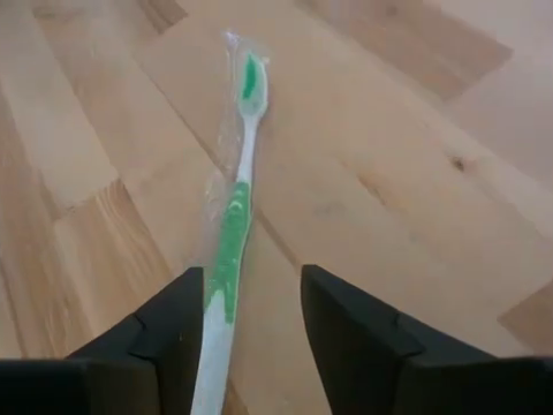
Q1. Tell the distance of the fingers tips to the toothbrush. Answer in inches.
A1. Estimated at 1.7 in.

